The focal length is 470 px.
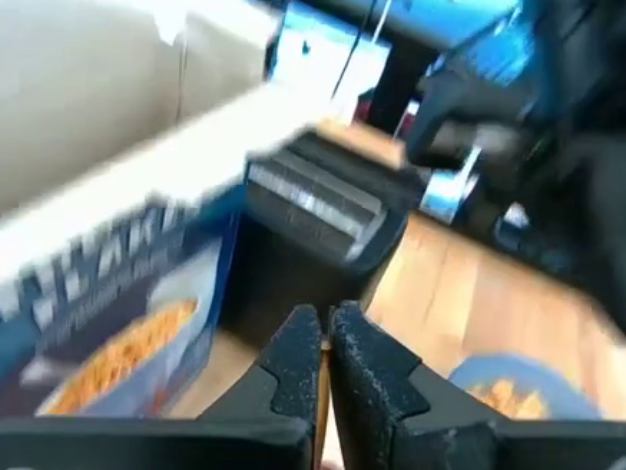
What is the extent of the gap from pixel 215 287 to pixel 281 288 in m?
0.07

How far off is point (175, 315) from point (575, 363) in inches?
19.58

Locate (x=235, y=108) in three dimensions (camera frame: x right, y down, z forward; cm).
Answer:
(-3.7, -5.9, 21.5)

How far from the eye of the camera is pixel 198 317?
0.34 meters

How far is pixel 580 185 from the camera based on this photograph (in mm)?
198

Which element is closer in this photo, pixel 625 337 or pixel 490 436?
pixel 490 436

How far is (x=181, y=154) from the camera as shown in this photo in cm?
18.3

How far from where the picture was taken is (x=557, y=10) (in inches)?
8.30

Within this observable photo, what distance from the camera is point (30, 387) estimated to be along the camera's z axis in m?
0.21

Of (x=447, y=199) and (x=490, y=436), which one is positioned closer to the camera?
(x=490, y=436)

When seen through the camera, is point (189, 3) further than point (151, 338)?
No

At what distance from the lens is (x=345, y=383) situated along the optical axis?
0.08 metres

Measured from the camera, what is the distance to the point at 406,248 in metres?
0.65

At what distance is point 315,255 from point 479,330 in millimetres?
304

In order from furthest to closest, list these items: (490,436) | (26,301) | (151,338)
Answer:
(151,338), (26,301), (490,436)

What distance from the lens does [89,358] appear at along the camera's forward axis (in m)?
0.25

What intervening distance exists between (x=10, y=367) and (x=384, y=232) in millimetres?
289

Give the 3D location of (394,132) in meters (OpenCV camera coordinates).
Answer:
(0.168, -0.215, 0.993)

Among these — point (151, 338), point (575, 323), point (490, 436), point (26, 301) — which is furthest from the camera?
point (575, 323)

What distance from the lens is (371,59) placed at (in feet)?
3.10

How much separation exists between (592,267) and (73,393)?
0.27 metres

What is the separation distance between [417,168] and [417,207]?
489 mm

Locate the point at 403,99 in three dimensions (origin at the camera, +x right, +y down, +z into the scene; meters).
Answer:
(0.179, -0.273, 0.957)
